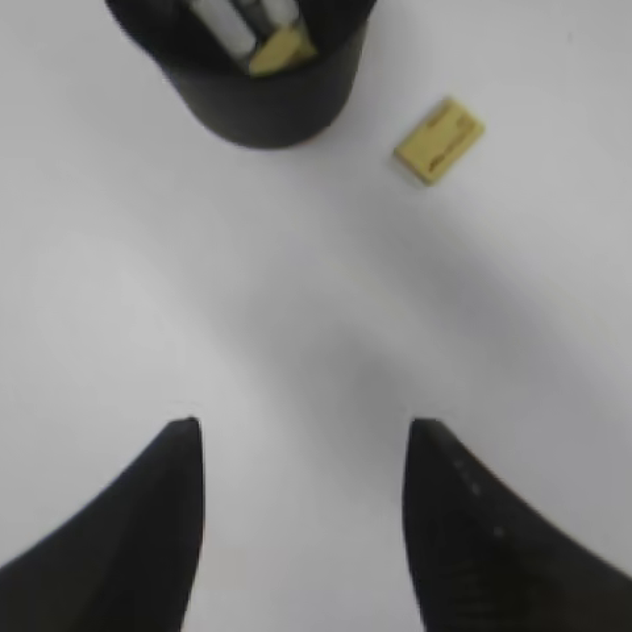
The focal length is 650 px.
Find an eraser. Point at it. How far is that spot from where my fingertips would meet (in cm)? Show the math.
Where the fingertips would meet: pixel (300, 464), depth ≈ 12.0 cm
Eraser: pixel (441, 138), depth ≈ 26.9 cm
Ahead = object depth − fingertip depth = 26.9 − 12.0 = 14.9 cm
Right of the fingertips ≈ 6.1 cm
Down from the fingertips ≈ -9.6 cm
Straight-line distance = √(ahead² + right² + down²) = √(14.9² + 6.1² + (-9.6)²) = 18.7 cm
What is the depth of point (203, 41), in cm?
24.3
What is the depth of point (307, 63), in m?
0.191
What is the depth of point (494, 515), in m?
0.084
